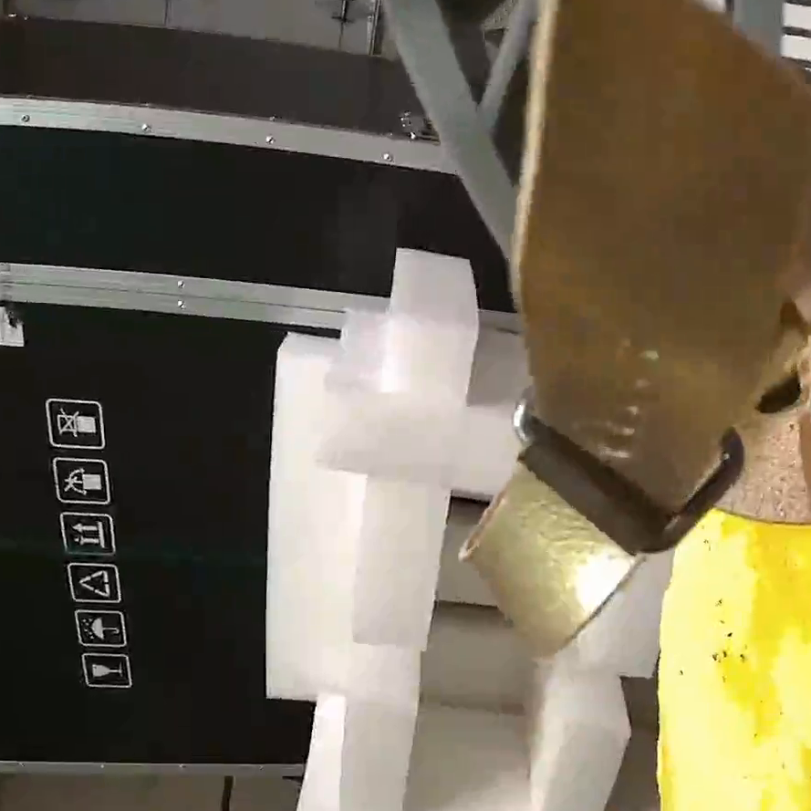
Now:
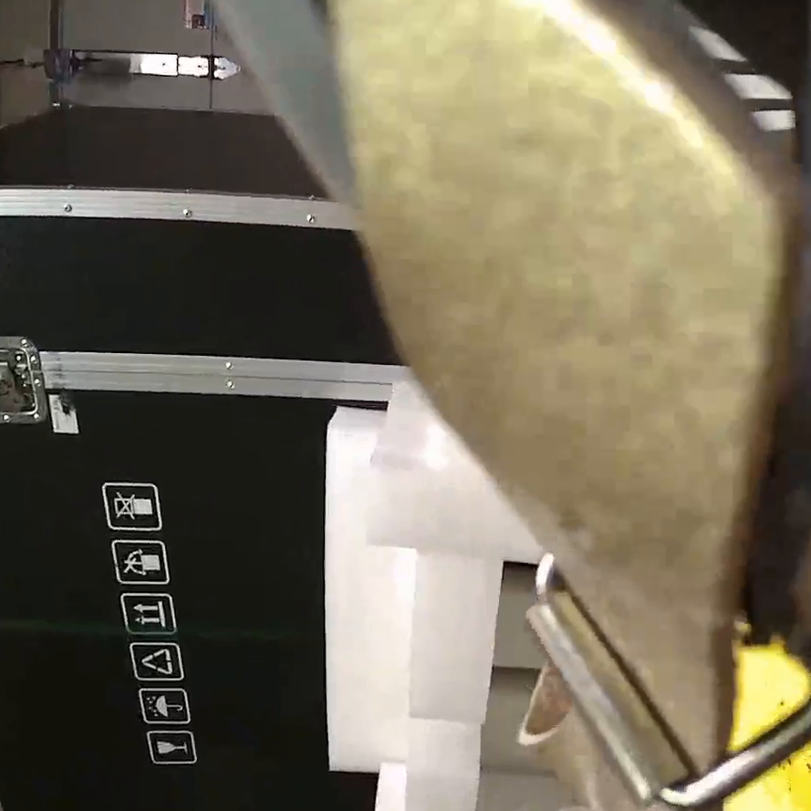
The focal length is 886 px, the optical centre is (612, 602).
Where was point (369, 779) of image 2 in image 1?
[307, 708]
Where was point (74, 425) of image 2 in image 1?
[20, 339]
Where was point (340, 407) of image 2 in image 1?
[291, 332]
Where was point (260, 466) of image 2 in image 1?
[207, 389]
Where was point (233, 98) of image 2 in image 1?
[189, 17]
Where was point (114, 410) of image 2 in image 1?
[61, 326]
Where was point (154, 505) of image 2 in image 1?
[97, 423]
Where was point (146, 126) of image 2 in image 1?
[102, 40]
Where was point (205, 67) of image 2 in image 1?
out of view
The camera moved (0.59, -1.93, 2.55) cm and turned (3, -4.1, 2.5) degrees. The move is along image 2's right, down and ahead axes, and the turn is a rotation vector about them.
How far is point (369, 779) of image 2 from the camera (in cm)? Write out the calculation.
Same point in image 1: (307, 708)
Lens distortion: small
With the camera's turn undone = (307, 708) rotated by (-3, 4.1, -2.5) degrees = (380, 764)
Disparity in y = 764 - 779 = -15 px
Pixels from centre = 764 - 602 = 162 px
Depth = (focal length × move down - pixels from centre × move ahead) / disparity = (886 × (-1.93) - 162 × 2.55) / (-15) = (-1709.98 - 413.1) / (-15) = -2123.08 / (-15) = 141.5 cm
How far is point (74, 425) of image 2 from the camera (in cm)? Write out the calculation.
Same point in image 1: (20, 339)
Lens distortion: too large to triangulate
Estimated depth ≈ 101.3 cm
